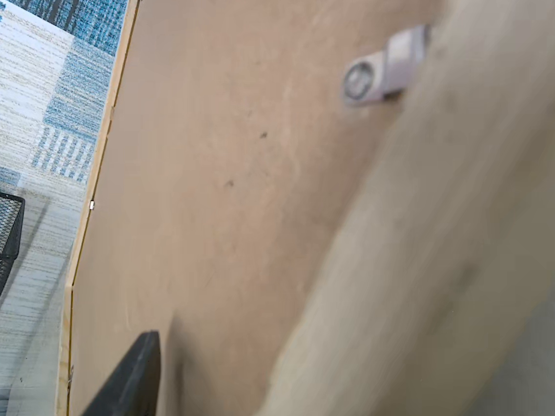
Still short of the backing board seen at column 238, row 134 after the jaws advance 2 in straight ahead? Yes or no? -> No
how far left or right do the fingers have to go to be in line with the backing board seen at column 238, row 134
Measure in inches. -> 0.1 right
Q: Based on the wrist camera image, which vertical direction must the end effector shift to point directly at the backing board seen at column 238, row 134? -> up
